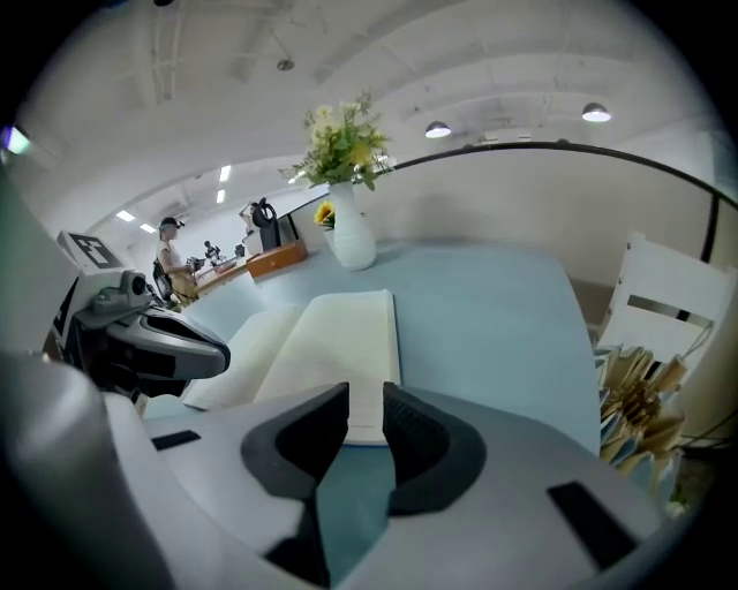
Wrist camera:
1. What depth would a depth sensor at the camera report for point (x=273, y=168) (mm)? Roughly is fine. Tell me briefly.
Point (x=273, y=168) lies at roughly 3567 millimeters from the camera.
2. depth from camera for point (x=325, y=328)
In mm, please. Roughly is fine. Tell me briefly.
The camera is separated from point (x=325, y=328) by 233 millimeters.
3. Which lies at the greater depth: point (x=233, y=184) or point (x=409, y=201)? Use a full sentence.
Between point (x=233, y=184) and point (x=409, y=201), the object deeper in the scene is point (x=233, y=184).
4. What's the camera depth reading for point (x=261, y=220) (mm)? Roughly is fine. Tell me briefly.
The depth at point (x=261, y=220) is 1040 millimeters.
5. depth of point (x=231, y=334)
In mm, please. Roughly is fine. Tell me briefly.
The depth at point (x=231, y=334) is 282 millimeters.
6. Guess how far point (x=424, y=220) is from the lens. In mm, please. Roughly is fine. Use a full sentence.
Relative to the camera, point (x=424, y=220) sits at a depth of 506 millimeters.
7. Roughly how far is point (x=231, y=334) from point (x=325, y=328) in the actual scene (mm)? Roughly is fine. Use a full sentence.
The direct distance between point (x=231, y=334) and point (x=325, y=328) works out to 214 millimeters.
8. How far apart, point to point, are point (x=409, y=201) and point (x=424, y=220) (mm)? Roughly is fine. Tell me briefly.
The distance separating point (x=409, y=201) and point (x=424, y=220) is roughly 81 millimeters.
